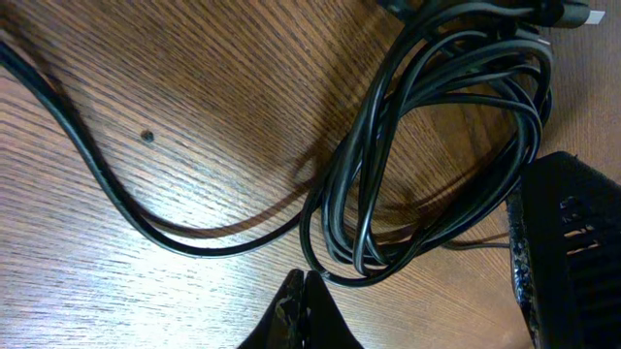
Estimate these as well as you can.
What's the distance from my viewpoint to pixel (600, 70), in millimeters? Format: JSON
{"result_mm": 155}

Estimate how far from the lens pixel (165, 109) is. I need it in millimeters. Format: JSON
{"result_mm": 78}

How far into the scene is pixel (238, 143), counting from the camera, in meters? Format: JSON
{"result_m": 0.093}

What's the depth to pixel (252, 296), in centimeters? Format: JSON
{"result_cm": 13.9}

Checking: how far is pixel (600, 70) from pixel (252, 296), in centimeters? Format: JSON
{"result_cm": 20.1}

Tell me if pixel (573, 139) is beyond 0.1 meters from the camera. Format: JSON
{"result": true}

